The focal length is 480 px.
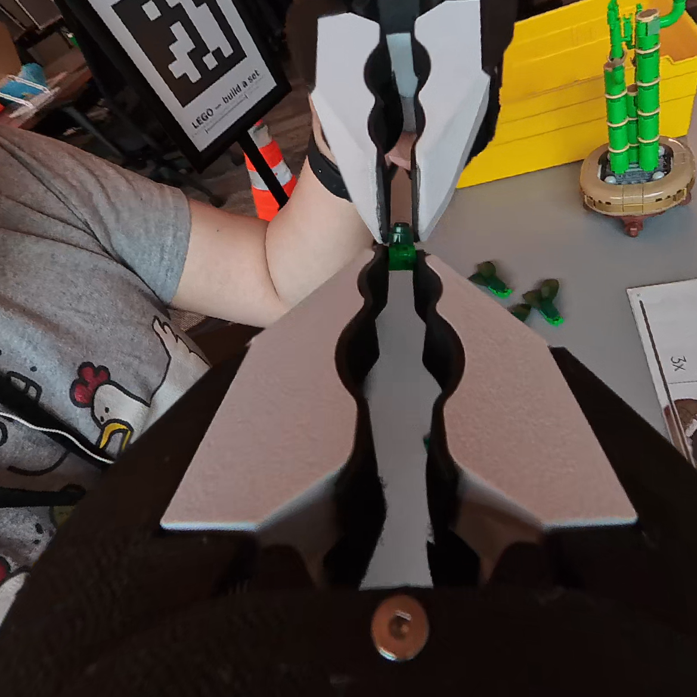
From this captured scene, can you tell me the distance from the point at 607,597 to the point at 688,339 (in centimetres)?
37.0

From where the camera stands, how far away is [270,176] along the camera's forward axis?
35.86 inches

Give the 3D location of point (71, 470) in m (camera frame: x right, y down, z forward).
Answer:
(-0.181, 0.077, 0.362)

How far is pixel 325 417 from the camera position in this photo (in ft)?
0.27

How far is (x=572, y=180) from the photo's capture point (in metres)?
0.50

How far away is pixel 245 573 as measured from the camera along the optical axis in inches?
2.61

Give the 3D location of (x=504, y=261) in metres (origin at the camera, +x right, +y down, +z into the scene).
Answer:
(0.163, -0.092, 0.472)

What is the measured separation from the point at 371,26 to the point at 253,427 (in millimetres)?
164

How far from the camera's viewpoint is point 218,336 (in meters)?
0.76

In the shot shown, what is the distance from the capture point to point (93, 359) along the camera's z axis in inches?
14.93

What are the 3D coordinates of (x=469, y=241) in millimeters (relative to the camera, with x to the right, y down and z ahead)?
(137, -122, 512)

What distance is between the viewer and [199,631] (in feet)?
0.18

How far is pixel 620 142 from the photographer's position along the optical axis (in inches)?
14.76

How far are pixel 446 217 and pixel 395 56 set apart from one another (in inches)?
14.57

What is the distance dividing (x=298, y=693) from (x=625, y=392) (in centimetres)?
36.2

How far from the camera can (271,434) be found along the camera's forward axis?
8.1cm
